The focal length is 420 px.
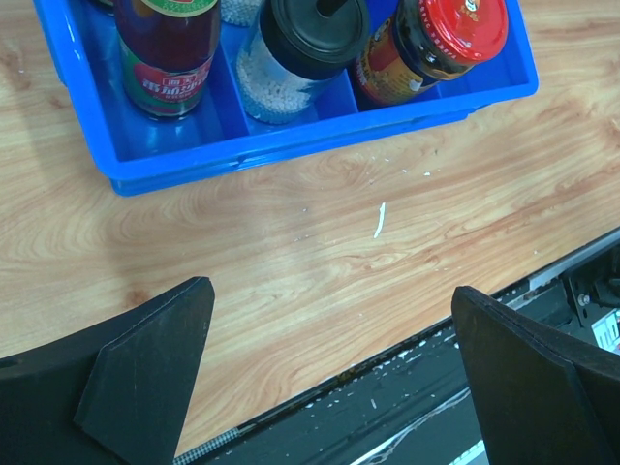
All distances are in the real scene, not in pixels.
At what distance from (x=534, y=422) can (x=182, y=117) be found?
11.29 inches

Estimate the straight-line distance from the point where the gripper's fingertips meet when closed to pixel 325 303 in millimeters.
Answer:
204

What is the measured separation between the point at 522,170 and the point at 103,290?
0.42 metres

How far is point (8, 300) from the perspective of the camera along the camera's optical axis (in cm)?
26.8

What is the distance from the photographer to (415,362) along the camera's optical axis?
1.241 ft

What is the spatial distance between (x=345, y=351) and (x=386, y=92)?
210 millimetres

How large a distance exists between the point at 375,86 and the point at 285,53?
0.310 feet

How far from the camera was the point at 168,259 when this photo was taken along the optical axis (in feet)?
1.00

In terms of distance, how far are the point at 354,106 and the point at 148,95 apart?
137 mm

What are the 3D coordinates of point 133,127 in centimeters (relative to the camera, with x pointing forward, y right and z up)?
(30.0, -12.4, 7.4)

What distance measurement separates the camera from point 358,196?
0.37 meters

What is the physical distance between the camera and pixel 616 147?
521 millimetres

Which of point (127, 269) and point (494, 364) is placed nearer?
point (494, 364)

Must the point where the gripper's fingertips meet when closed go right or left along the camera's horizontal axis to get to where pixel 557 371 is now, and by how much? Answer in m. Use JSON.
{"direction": "right", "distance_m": 0.039}

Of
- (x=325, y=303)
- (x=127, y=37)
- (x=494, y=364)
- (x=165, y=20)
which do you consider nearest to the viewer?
(x=494, y=364)

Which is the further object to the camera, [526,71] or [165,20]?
[526,71]

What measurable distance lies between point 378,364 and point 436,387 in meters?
0.07

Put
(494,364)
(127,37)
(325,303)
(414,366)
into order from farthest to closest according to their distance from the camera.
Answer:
(414,366)
(325,303)
(127,37)
(494,364)

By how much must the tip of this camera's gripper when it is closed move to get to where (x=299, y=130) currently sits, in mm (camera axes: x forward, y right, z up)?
(108, -13, 82)

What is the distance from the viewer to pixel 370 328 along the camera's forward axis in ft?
1.19

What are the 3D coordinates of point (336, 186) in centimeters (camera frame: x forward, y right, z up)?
(36.2, 2.4, 4.0)

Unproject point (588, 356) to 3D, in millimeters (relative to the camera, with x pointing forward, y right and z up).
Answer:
(78, 55, -24)

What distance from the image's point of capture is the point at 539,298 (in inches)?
17.58

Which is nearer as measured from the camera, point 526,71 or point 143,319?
point 143,319

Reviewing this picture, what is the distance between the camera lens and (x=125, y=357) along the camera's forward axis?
0.302ft

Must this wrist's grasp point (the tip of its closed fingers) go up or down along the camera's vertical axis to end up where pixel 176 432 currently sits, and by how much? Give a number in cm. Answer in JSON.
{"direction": "down", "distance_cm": 3.8}

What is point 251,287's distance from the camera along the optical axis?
1.071 feet
